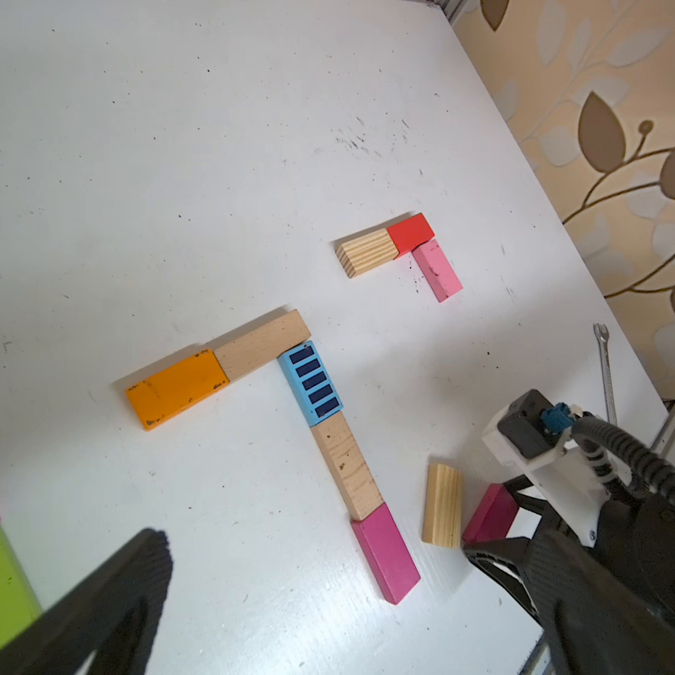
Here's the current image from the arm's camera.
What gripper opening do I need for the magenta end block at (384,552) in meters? 0.030 metres
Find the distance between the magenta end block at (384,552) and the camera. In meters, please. 0.279 metres
